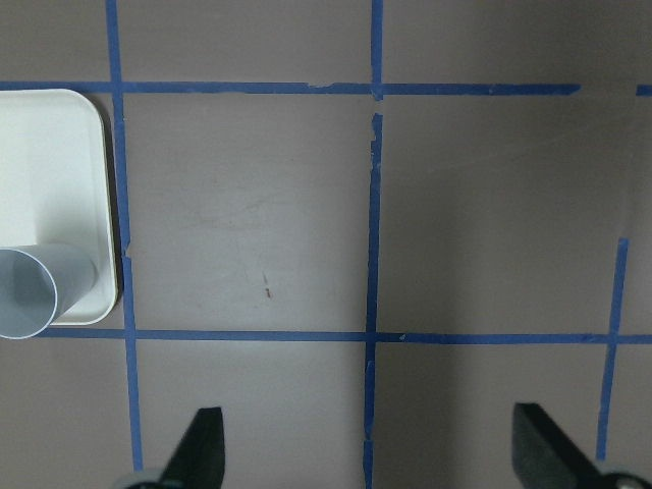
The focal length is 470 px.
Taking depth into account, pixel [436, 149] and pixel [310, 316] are 20cm apart.
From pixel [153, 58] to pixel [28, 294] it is 25cm.
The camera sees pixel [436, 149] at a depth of 44cm.
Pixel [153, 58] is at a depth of 43cm.
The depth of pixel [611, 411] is 48cm.
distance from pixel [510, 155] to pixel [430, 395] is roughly 25cm
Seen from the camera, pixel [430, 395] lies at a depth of 48cm.
